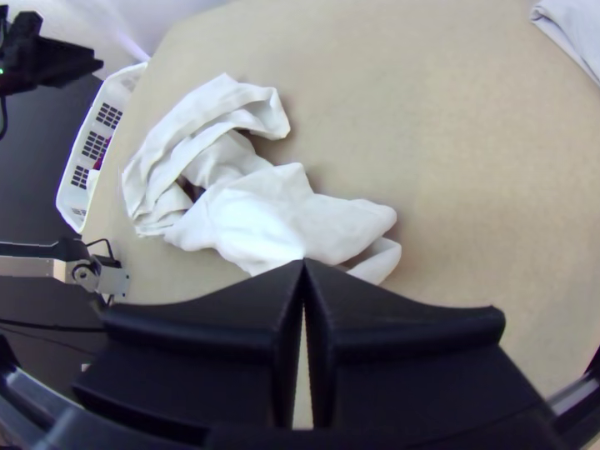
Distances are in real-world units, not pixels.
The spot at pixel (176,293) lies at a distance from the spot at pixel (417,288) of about 346 millimetres.
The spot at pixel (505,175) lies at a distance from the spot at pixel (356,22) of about 317 millimetres.
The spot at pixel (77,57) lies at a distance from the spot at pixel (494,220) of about 465 millimetres.
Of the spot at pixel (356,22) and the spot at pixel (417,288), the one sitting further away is the spot at pixel (356,22).
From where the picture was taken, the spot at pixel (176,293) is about 415 millimetres away.
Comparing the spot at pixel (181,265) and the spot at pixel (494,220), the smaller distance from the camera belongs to the spot at pixel (494,220).
